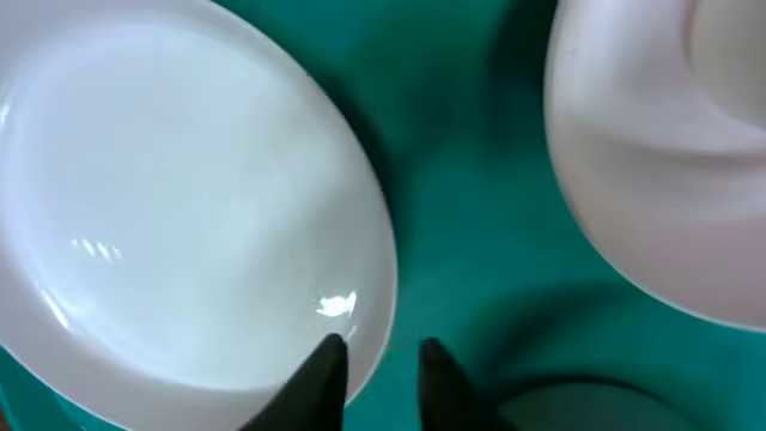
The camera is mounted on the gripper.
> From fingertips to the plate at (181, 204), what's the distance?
Measured from the fingertips, the plate at (181, 204) is 4.3 inches away.
